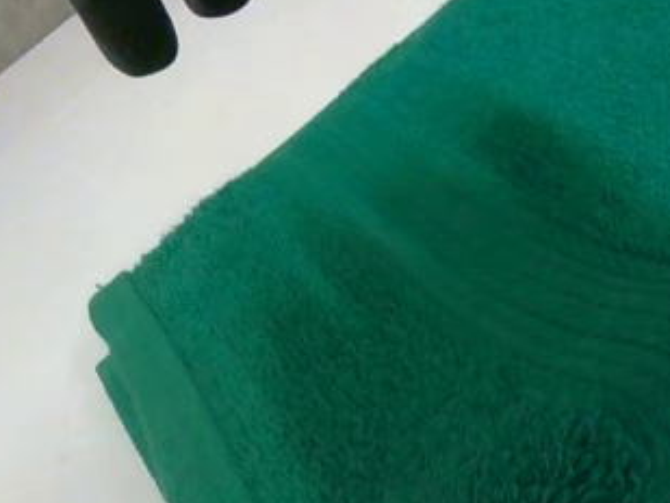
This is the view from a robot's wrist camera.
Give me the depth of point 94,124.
roughly 44.5 centimeters
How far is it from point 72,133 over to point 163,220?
roughly 15.2 centimeters
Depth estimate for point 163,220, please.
roughly 32.8 centimeters
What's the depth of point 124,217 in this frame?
roughly 34.8 centimeters
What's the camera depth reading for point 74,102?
roughly 48.9 centimeters
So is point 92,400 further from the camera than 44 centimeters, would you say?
no
